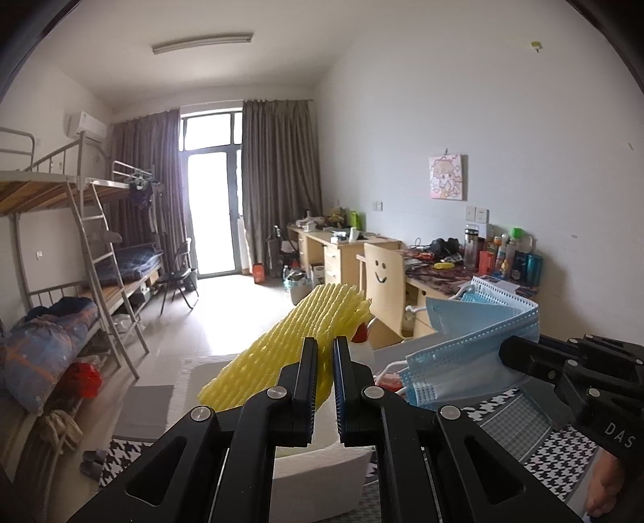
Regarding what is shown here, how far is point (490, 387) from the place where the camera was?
4.47 inches

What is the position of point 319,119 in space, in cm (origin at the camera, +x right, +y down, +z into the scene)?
(-6.4, -249.6, 326.7)

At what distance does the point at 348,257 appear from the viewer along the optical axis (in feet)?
6.136

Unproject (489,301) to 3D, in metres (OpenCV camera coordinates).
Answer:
(0.120, 0.015, 0.150)

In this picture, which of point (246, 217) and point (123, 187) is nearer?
point (123, 187)

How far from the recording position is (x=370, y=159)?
2.238m

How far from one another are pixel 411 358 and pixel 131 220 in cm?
408.6

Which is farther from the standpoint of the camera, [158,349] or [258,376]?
[158,349]

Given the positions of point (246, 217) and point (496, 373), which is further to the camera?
point (246, 217)

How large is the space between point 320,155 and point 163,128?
252.9 cm

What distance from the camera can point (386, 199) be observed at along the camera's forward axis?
2.136 meters

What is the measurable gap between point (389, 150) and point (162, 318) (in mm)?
2870

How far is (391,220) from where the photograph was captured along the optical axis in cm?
212.1

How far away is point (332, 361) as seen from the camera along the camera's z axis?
0.378 ft

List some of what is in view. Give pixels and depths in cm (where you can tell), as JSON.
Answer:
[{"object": "yellow foam fruit net", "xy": [290, 342]}, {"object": "white foam box", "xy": [322, 467], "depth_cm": 14.4}, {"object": "masks", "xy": [471, 346], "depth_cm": 12.7}]

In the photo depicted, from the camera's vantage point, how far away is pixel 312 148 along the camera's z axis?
350.0 cm

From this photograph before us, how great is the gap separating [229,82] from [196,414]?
4.213 meters

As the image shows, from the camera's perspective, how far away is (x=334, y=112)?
2762 millimetres
